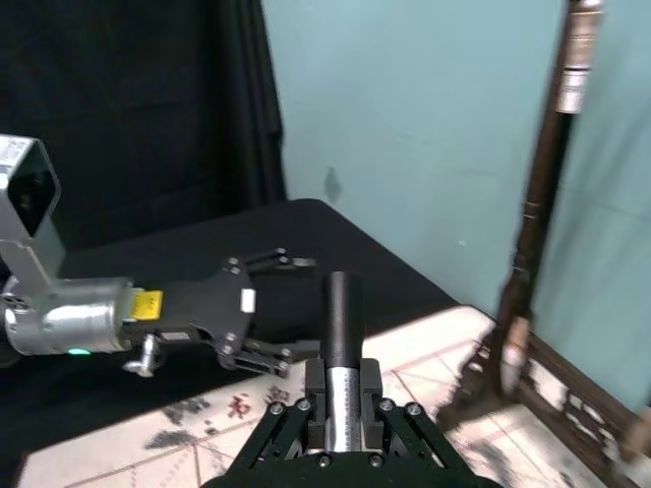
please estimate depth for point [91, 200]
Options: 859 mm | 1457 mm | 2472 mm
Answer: 859 mm
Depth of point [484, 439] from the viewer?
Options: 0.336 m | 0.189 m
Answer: 0.336 m
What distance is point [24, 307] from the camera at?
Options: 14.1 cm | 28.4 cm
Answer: 28.4 cm
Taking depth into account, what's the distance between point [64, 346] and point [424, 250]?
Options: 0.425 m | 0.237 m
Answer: 0.425 m
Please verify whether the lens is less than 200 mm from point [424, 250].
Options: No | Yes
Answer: No
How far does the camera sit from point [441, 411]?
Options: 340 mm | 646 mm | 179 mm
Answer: 340 mm
